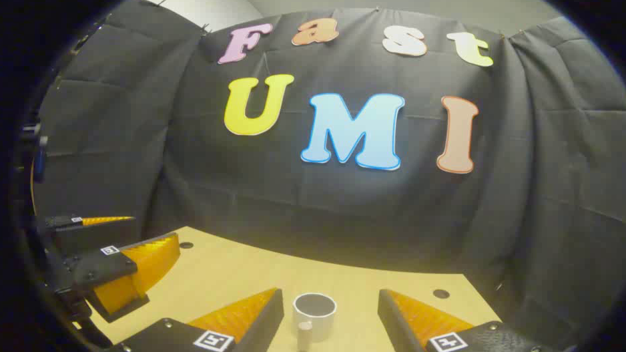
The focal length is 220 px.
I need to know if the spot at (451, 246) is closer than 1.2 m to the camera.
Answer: yes
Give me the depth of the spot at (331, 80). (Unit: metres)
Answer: 0.852 m
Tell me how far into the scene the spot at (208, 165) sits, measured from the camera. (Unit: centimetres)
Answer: 97.6 cm
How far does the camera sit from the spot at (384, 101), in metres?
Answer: 0.768 m
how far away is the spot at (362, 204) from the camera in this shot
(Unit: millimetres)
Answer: 770 mm
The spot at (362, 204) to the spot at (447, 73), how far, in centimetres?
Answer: 75.6 cm
